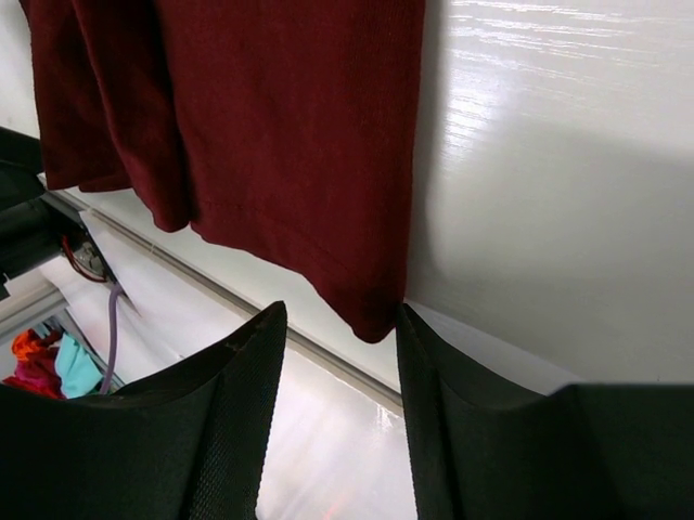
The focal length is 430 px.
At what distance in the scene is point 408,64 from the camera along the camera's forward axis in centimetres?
10.2

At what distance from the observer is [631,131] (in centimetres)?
8.4

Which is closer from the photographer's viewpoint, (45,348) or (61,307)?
(61,307)

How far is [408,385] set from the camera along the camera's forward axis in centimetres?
10.8

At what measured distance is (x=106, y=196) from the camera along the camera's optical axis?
307mm

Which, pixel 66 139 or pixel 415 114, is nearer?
pixel 415 114

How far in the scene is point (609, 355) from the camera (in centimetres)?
11.4

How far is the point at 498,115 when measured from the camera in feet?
0.324

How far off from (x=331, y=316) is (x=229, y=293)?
0.300 feet

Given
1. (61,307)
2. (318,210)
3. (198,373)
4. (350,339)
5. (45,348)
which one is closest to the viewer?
(198,373)

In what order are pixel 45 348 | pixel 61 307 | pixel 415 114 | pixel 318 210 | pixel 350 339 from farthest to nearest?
pixel 45 348
pixel 61 307
pixel 350 339
pixel 318 210
pixel 415 114

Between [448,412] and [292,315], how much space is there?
165 millimetres

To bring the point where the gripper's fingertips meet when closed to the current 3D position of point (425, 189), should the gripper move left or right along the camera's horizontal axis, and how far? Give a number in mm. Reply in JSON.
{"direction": "right", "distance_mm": 26}

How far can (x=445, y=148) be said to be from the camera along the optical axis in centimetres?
11.2

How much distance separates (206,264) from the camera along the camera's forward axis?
0.847 ft

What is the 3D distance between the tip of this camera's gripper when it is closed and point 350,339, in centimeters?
5.2

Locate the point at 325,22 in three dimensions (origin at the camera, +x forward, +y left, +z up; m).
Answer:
(0.109, 0.008, 0.060)

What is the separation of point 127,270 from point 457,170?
0.324 metres

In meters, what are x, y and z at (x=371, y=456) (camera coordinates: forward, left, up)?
(0.242, -0.008, -0.114)

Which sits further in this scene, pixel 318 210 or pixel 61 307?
pixel 61 307

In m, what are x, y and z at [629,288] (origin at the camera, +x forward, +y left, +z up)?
(0.101, -0.065, -0.008)

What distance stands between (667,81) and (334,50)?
0.074 metres

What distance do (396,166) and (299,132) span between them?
3.8 centimetres

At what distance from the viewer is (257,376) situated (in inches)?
4.16

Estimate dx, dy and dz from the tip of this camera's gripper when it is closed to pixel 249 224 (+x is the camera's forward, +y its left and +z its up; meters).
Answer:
(0.035, 0.040, 0.033)

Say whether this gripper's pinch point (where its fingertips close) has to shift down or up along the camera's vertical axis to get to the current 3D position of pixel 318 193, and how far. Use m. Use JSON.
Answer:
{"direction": "up", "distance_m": 0.041}

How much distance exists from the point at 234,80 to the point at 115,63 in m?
0.049
